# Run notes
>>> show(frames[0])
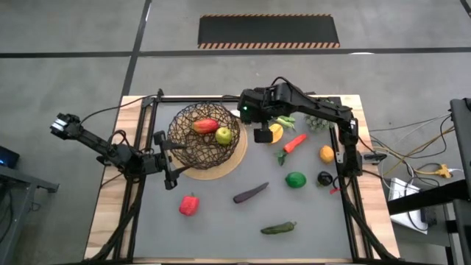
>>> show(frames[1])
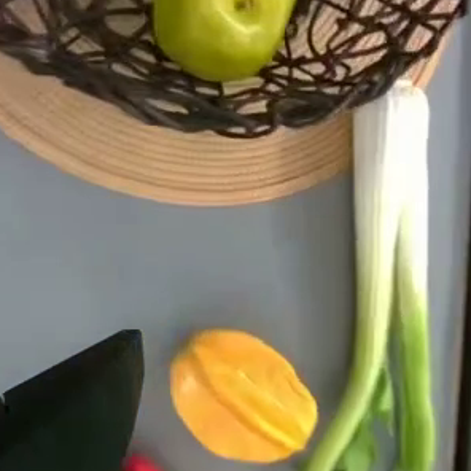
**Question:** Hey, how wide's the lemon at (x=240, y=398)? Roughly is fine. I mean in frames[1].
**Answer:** Approximately 0.10 m

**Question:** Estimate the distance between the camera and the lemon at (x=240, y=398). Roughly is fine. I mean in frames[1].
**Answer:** Approximately 0.31 m

